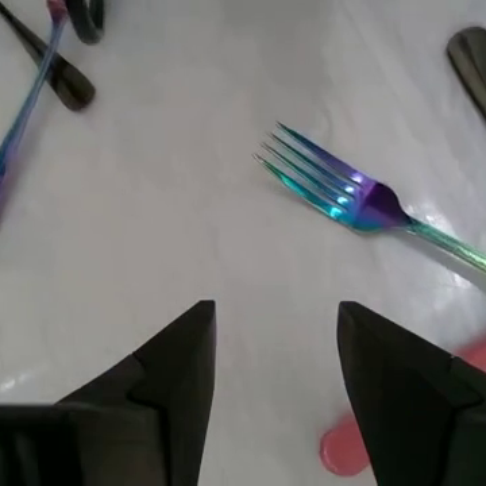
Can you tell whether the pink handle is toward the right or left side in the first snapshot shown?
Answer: right
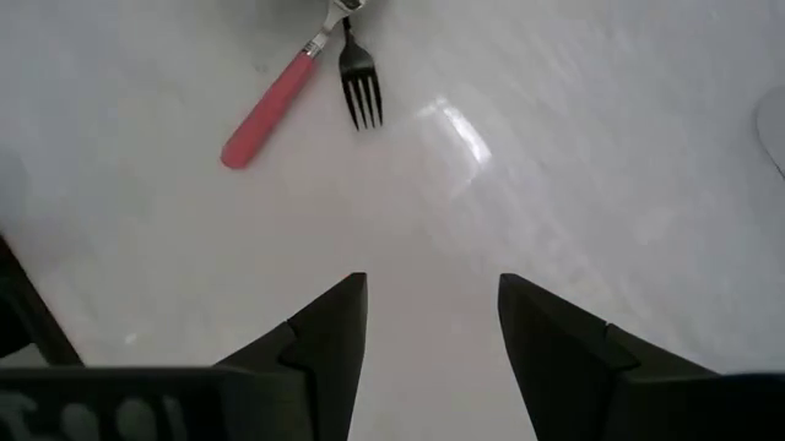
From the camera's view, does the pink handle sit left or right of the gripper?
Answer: left
